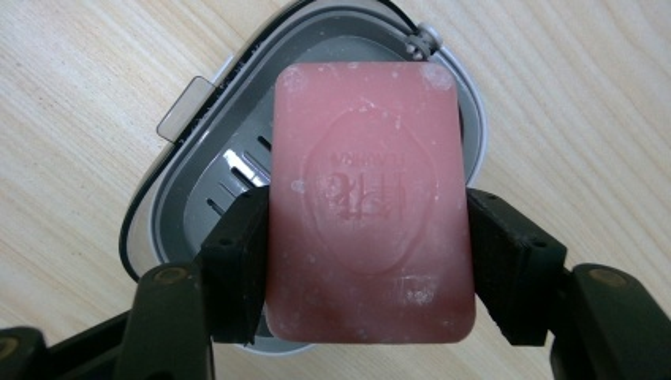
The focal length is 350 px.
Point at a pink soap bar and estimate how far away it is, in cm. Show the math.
Pixel: (371, 273)
Edges: (370, 64), (370, 342)
Span in pixels = 342 - 64 = 278 px
Real span ≈ 7.0 cm
Depth = focal length × real span / span in pixels = 350 × 7.0 / 278 = 8.8 cm
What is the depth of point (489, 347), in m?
0.193
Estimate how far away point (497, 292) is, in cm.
7.8
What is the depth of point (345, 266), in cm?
8.4
